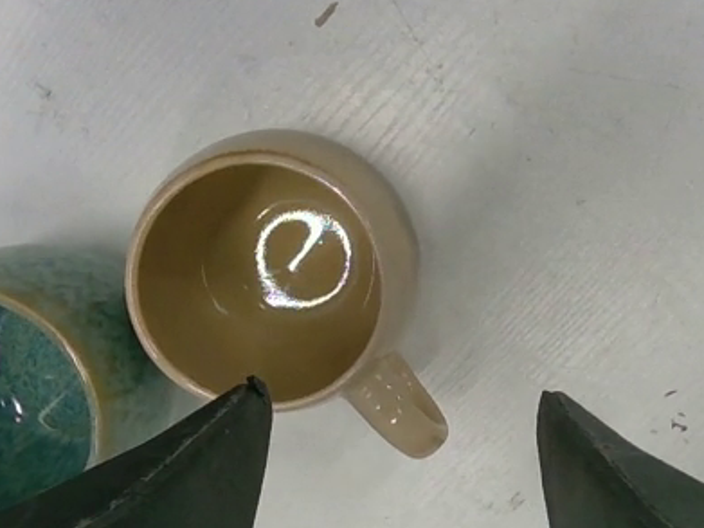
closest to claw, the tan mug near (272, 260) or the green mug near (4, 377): the tan mug
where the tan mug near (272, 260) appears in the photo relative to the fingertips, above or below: above
